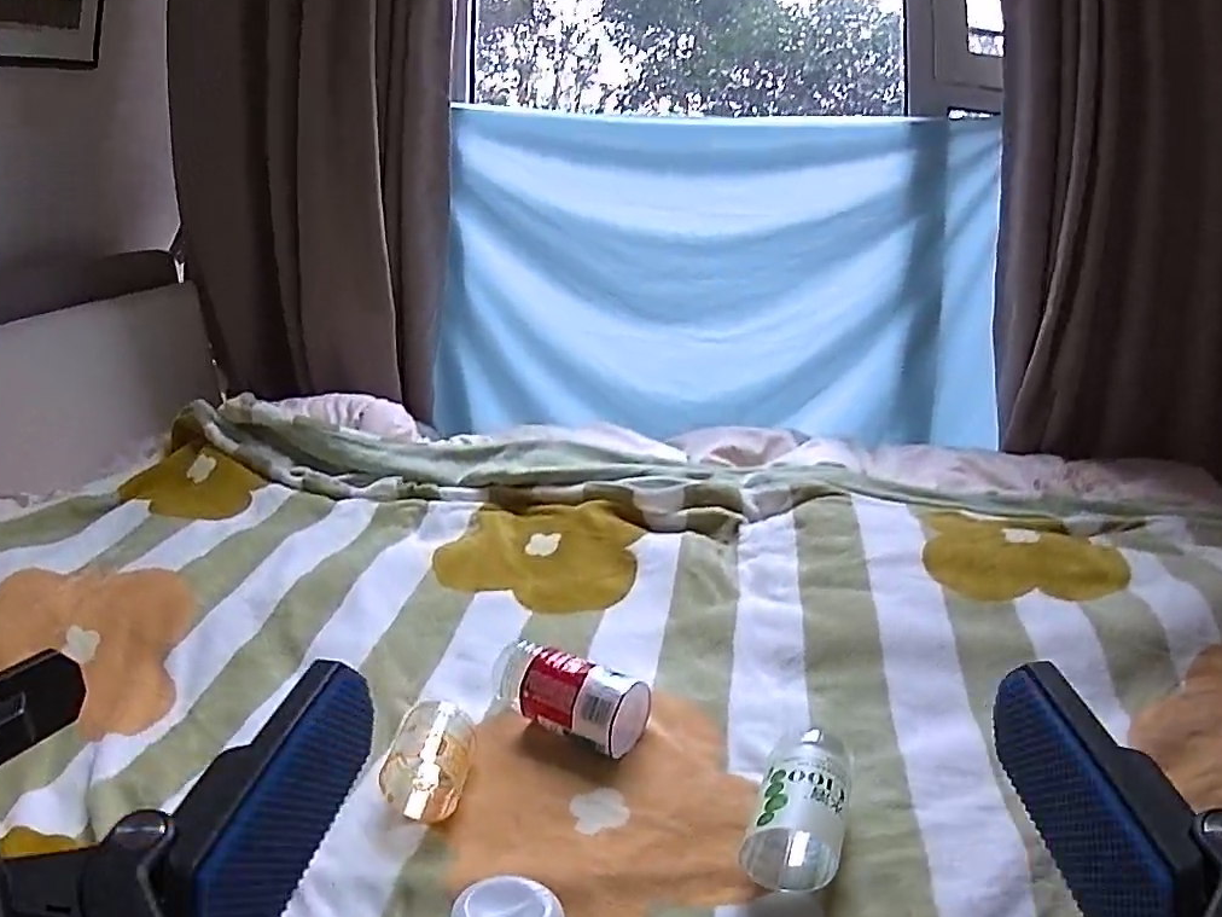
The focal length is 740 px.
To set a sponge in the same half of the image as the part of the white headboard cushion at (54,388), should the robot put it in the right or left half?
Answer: Left
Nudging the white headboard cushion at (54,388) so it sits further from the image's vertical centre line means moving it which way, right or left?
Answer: Left
